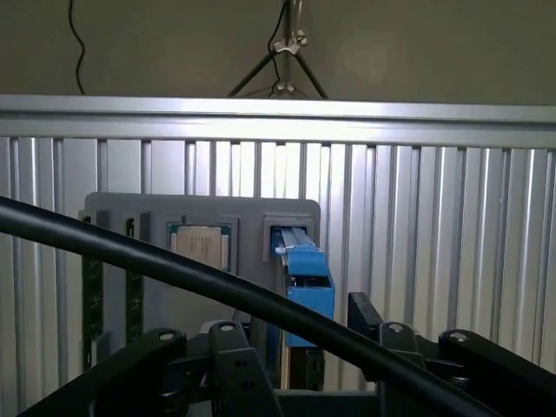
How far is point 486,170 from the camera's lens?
1.001 feet

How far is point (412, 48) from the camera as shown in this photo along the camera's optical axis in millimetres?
1132

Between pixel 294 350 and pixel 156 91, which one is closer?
pixel 294 350

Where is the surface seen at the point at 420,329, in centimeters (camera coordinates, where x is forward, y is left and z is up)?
(31.2, -13.1, -10.8)

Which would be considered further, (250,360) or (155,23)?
(155,23)

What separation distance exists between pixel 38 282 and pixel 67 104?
16.4 centimetres

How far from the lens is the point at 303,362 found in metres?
0.150

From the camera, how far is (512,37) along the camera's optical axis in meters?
1.139

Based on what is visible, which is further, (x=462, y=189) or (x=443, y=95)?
(x=443, y=95)

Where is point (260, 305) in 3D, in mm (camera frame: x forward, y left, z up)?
(77, 4, -21)

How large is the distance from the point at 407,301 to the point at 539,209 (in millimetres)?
146

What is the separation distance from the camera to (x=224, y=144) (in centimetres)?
30.3

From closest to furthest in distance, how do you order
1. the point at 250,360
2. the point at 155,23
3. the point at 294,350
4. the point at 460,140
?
the point at 250,360 < the point at 294,350 < the point at 460,140 < the point at 155,23

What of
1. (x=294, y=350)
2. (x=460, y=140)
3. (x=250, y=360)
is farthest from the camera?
(x=460, y=140)

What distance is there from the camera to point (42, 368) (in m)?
0.315

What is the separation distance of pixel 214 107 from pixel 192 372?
9.82 inches

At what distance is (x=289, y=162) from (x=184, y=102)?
4.17 inches

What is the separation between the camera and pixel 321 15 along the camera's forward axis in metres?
1.124

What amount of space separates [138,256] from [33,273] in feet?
1.029

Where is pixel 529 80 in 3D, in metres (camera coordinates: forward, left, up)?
(1.136, -0.846, 0.444)

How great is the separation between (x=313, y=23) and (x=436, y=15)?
415 mm

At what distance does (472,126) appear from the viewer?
11.93 inches

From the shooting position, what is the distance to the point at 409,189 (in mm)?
306
